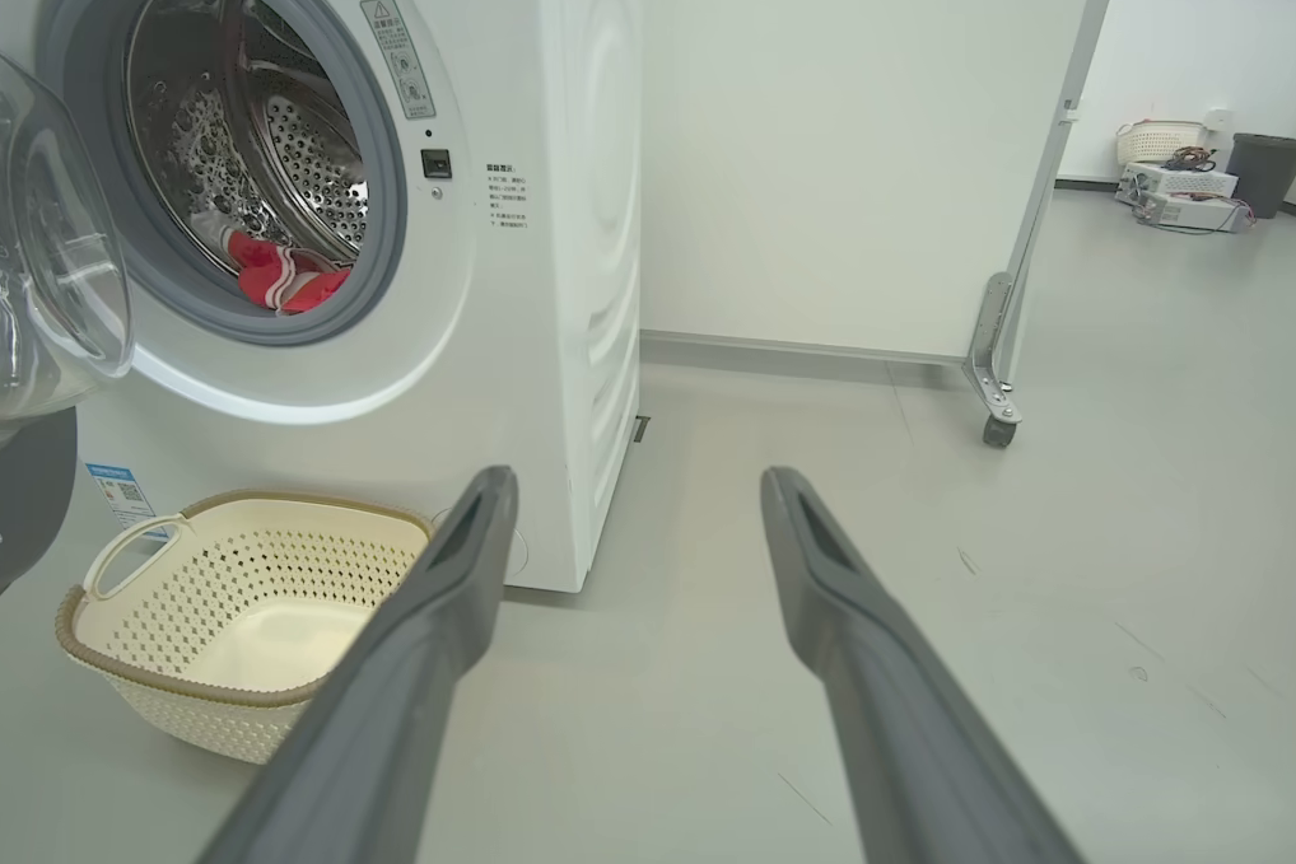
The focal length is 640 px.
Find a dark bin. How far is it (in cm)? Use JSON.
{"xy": [1271, 167], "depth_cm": 216.4}
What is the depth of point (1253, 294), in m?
1.669
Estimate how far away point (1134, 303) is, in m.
1.584
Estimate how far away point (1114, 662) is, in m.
0.677
